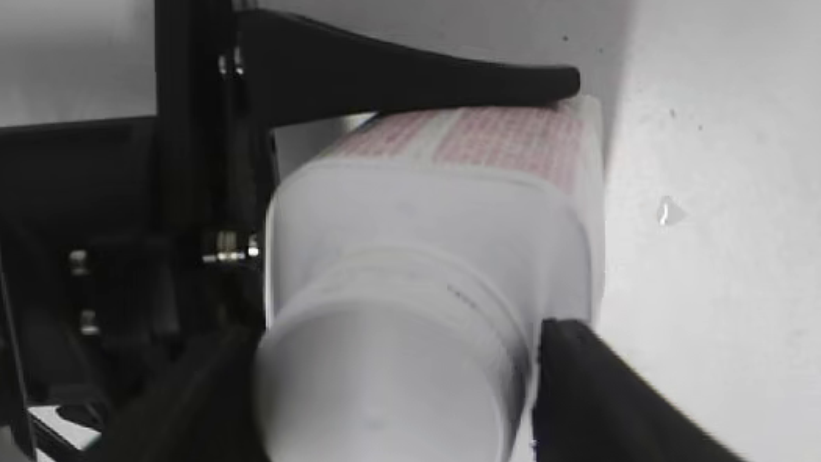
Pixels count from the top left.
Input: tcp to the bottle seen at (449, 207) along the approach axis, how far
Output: 10mm
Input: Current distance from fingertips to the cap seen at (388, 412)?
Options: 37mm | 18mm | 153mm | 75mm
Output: 18mm
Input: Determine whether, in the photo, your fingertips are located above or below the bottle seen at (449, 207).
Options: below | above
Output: below
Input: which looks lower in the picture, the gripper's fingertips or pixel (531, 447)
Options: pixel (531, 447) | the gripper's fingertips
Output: pixel (531, 447)
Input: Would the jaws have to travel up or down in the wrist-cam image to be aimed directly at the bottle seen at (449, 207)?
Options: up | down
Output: up
